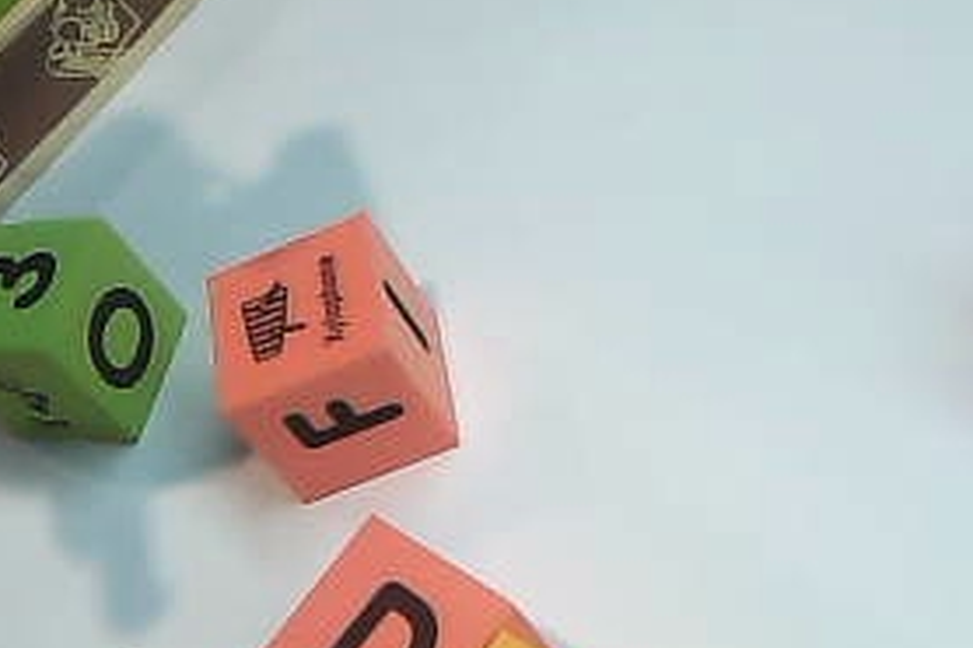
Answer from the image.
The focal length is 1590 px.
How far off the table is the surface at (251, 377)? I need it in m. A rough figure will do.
0.05 m.

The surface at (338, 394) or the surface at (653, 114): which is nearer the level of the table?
The surface at (653, 114).

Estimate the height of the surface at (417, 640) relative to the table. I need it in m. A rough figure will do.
0.05 m.

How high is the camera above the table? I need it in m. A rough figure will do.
0.35 m.

